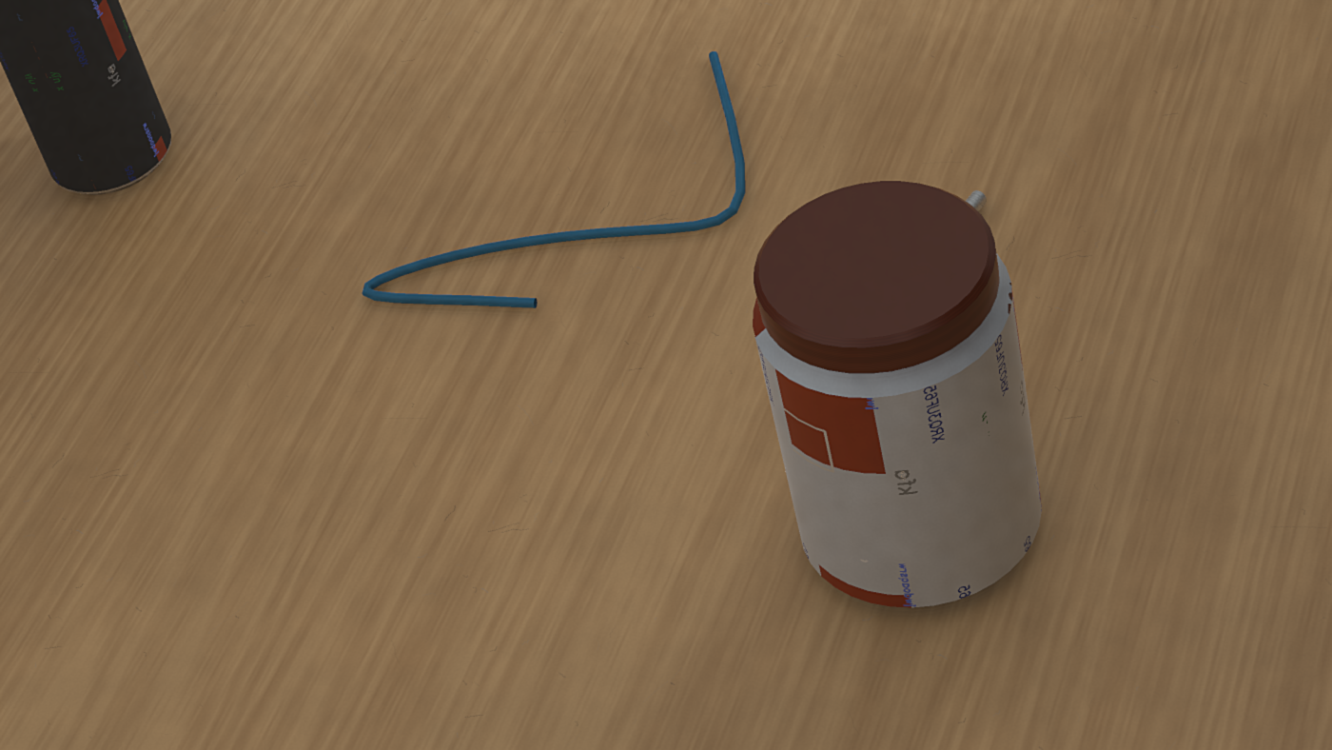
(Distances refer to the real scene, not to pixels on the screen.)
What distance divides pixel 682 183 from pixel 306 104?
0.182 metres

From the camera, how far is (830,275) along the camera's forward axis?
33.47 inches

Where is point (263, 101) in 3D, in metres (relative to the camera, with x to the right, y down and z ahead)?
(-0.171, -0.116, 1.179)

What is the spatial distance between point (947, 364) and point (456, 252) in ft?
0.969

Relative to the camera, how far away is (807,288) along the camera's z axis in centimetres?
84.8

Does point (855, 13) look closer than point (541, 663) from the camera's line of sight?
No

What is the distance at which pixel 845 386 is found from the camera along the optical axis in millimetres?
840

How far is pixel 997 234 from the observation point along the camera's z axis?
40.69 inches

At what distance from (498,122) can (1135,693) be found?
0.399 meters

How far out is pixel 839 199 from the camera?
87.5 centimetres

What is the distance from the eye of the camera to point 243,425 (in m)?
1.036

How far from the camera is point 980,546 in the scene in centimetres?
89.2

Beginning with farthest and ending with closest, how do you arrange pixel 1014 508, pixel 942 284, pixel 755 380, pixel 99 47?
pixel 99 47, pixel 755 380, pixel 1014 508, pixel 942 284

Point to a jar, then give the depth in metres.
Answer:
(898, 392), 0.837 metres

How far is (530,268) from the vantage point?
1.069 m

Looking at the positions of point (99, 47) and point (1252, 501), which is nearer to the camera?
point (1252, 501)

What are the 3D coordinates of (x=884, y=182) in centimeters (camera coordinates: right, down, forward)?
(6.9, -6.1, 87.6)
